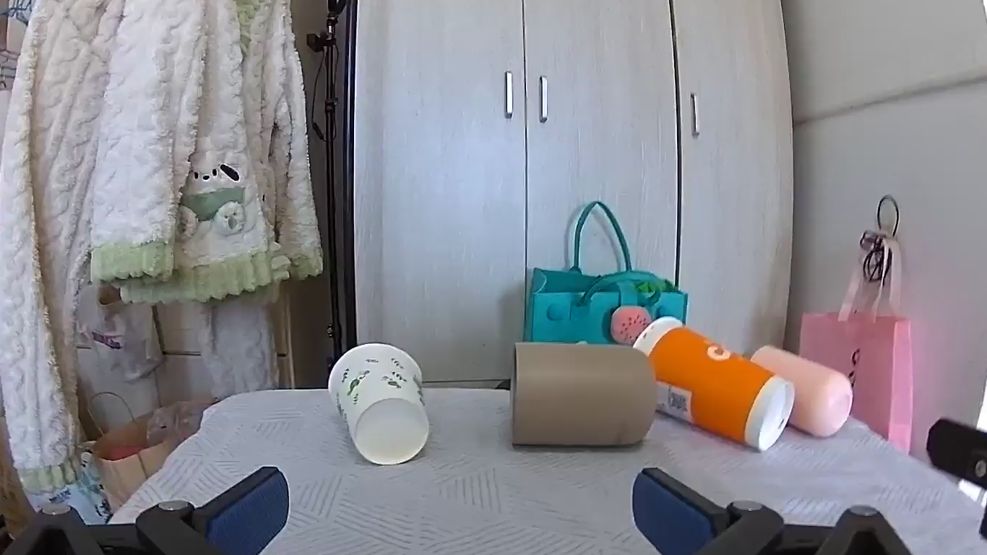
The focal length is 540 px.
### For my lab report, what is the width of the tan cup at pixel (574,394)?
7 centimetres

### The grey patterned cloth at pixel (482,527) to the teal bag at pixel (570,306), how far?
67 centimetres

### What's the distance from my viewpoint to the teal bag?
91 centimetres

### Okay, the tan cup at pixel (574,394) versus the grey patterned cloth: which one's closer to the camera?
The grey patterned cloth

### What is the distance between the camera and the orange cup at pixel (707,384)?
40 centimetres

